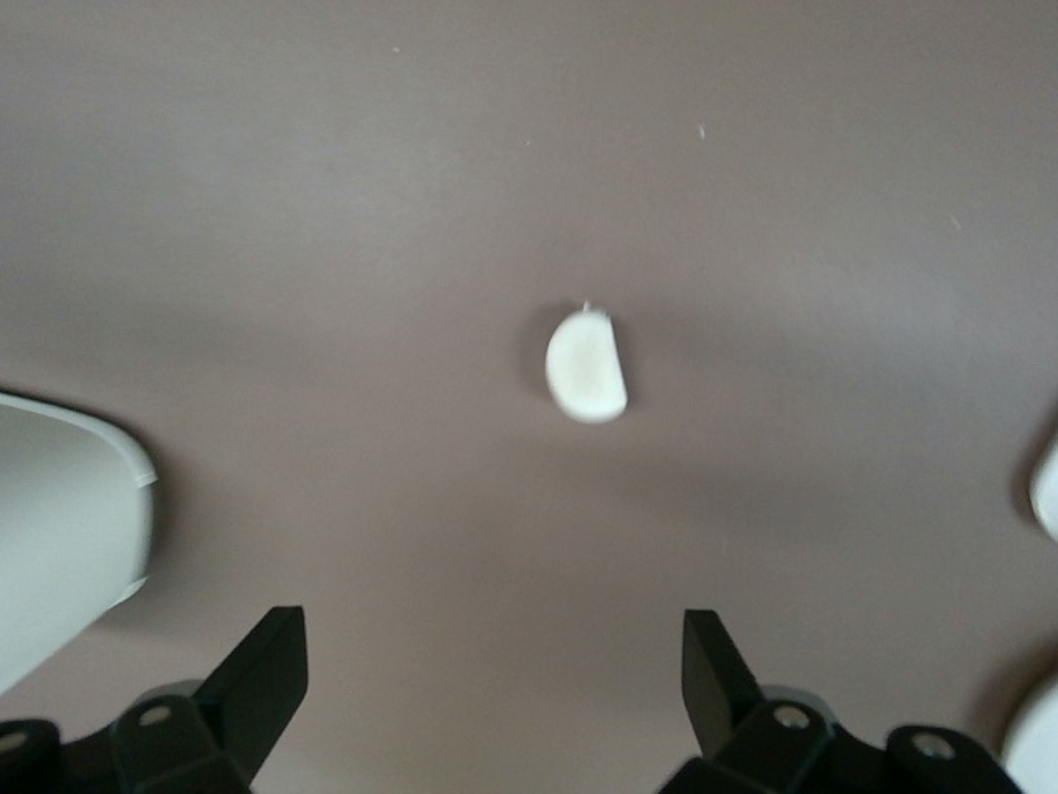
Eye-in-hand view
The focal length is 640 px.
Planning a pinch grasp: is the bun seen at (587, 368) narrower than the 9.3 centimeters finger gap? yes
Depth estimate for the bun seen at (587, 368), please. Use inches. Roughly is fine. approx. 14 inches
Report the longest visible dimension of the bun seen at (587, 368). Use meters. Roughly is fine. approx. 0.06 meters
